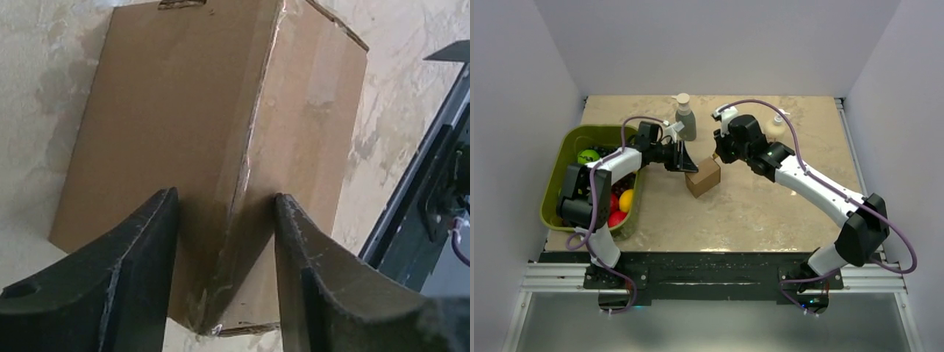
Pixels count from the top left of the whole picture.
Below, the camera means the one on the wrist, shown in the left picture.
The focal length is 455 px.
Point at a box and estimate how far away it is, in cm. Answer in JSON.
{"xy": [207, 121], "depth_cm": 14.8}
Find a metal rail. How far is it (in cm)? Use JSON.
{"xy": [428, 191], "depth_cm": 51.9}
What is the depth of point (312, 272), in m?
0.081
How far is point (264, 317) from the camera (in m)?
0.149
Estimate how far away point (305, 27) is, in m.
0.150
